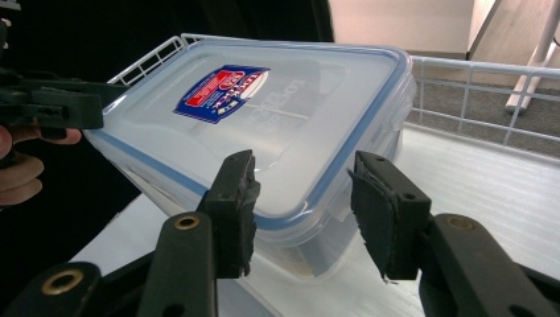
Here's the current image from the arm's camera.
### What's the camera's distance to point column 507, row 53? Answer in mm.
~1445 mm

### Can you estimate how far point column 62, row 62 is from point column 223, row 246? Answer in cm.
~122.8 cm

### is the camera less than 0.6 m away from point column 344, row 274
Yes

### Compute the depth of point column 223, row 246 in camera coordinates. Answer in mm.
~75 mm

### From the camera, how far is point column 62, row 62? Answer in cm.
~98.9 cm

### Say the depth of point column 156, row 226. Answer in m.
~0.493 m

